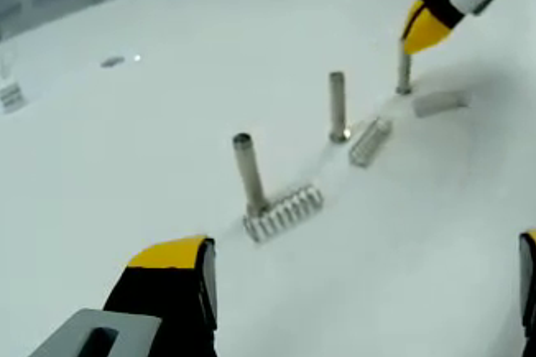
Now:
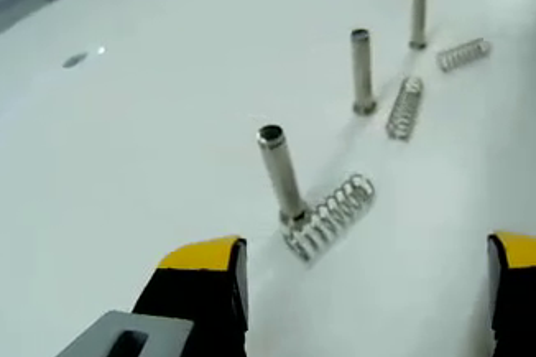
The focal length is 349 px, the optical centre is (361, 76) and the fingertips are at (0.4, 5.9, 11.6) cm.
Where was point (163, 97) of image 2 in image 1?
[180, 105]
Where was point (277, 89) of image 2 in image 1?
[273, 112]
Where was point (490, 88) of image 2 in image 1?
[457, 133]
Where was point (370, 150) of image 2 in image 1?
[333, 170]
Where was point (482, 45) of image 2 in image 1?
[456, 96]
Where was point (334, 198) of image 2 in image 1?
[289, 200]
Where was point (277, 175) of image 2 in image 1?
[245, 173]
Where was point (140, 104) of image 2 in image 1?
[160, 108]
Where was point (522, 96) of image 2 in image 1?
[487, 143]
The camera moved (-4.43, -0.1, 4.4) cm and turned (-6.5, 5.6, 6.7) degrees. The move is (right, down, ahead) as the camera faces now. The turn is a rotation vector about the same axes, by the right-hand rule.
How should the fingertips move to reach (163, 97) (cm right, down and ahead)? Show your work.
In image 1: (180, 105)
Lens distortion: too large to triangulate
Depth by eye ≈ 26.2 cm
Right of the camera ≈ -16.7 cm
Down from the camera ≈ 1.8 cm
Offset = (right, down, depth) - fingertips = (-16.7, 1.8, 26.2) - (0.4, 5.9, 11.6) = (-17.1, -4.1, 14.6) cm
Between the fingers? no
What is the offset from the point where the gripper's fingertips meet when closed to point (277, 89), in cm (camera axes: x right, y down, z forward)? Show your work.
In image 1: (273, 112)
Lens distortion: small
With the camera's turn undone = (273, 112) rotated by (6.5, -5.6, -6.7) degrees = (239, 85)
Shift in x = 239 - 277 = -38 px
Pixels from centre = 239 - 361 = -122 px
Depth = (focal length · move right - pixels from centre · move ahead) / shift = (349 · (-4.43) - (-122) · 4.4) / (-38) = (-1546.07 - (-536.8)) / (-38) = -1009.27 / (-38) = 26.6 cm
Right of the camera = (x - centre x) · depth / focal length = (277 - 361) · 26.6 / 349 = -6.4 cm
Down from the camera = (y - centre y) · depth / focal length = (89 - 76) · 26.6 / 349 = 1.0 cm
Offset = (right, down, depth) - fingertips = (-6.4, 1.0, 26.6) - (0.4, 5.9, 11.6) = (-6.8, -4.9, 15.0) cm
Between the fingers? no
